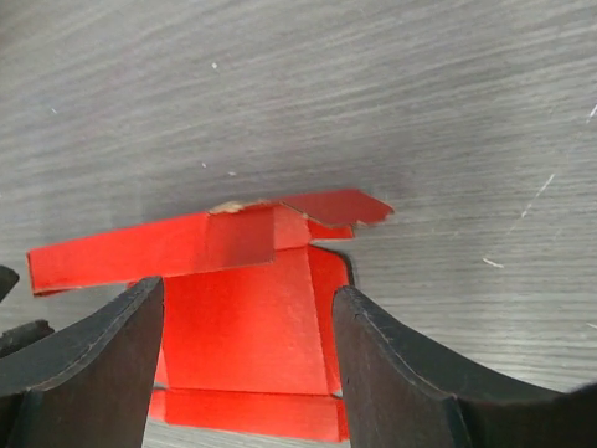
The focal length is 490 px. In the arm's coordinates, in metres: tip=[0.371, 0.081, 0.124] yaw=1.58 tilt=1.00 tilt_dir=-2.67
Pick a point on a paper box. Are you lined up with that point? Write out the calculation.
Paper box: at (248, 364)
Going straight down, the gripper lands at: (371, 267)
Gap right in the image ≈ -0.072 m
Gap up in the image ≈ -0.059 m
Image right, in the arm's axes = (cos(yaw), sin(yaw)) = (cos(1.58), sin(1.58)) = (-0.009, 1.000)
Image up, in the arm's axes = (-sin(yaw), cos(yaw)) = (-1.000, -0.009)
Move = gap right × image right + gap up × image up = -0.072 × (-0.009, 1.000) + (-0.059) × (-1.000, -0.009) = (0.060, -0.071) m
Target = tip + move = (0.371, 0.081) + (0.060, -0.071) = (0.431, 0.010) m
Length of the move = √(0.060² + (-0.071)²) = 0.093 m
Lined up (within 0.02 m)? 0.093 ≥ 0.02, so no
